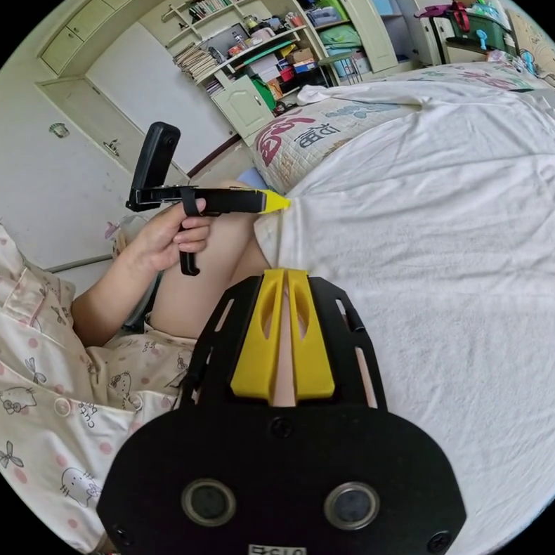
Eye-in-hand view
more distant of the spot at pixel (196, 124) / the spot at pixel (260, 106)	The spot at pixel (196, 124).
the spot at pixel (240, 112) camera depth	2.0 meters.
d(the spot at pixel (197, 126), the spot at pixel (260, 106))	1.2 meters.
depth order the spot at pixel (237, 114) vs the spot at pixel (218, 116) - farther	The spot at pixel (218, 116).
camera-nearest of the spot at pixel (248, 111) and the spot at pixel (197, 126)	The spot at pixel (248, 111).
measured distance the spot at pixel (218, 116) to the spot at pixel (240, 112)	0.8 meters.
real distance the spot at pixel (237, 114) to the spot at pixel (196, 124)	1.0 meters.
